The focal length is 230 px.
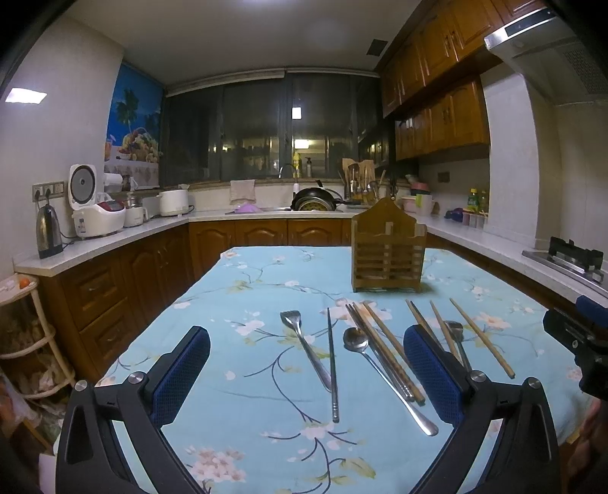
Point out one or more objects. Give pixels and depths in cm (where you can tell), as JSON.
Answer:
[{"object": "kettle", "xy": [48, 236]}, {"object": "blue floral tablecloth", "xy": [247, 304], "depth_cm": 41.4}, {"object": "spoon", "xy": [380, 372], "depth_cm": 24.7}, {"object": "wooden slatted utensil holder", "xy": [387, 258], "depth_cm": 45.9}, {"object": "metal fork", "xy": [306, 349], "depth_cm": 29.6}, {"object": "metal chopstick", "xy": [332, 364], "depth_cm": 26.7}]

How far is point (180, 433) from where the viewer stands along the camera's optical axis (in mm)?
153

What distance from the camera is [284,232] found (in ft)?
4.751

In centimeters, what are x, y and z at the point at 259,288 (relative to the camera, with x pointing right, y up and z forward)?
(-9.9, -6.0, 47.8)

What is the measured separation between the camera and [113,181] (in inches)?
42.68

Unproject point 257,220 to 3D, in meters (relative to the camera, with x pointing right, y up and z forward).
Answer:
(-0.309, 0.230, 1.433)

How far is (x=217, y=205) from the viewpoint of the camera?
6.532ft

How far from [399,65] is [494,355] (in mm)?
2034

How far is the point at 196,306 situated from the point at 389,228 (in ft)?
1.298

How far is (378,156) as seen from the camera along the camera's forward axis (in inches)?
76.18

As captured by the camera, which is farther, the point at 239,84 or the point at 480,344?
the point at 239,84

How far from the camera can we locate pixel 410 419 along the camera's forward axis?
175 mm

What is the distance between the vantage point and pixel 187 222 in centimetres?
139.8

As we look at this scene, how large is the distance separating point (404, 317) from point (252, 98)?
227.3cm

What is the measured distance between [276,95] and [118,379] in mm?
2322

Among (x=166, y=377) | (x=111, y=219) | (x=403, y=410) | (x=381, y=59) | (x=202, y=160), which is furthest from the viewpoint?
(x=202, y=160)

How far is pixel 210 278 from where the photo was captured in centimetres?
52.6
